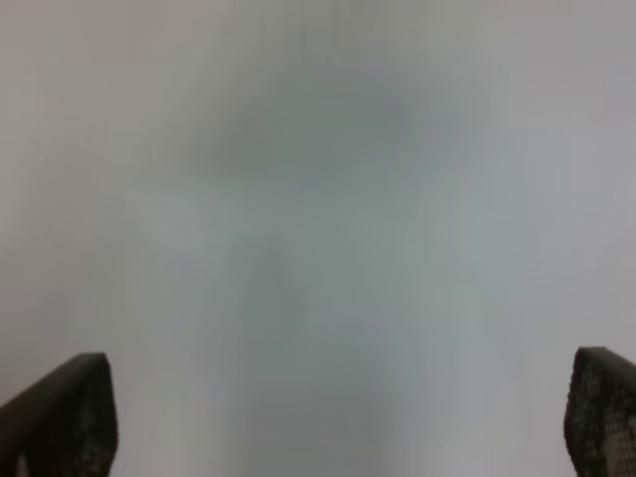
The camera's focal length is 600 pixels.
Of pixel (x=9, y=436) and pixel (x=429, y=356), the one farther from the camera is pixel (x=429, y=356).
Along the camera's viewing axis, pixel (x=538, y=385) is 322 mm out.
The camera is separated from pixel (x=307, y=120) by 366 mm.
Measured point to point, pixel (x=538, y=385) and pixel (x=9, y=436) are 287 mm apart.
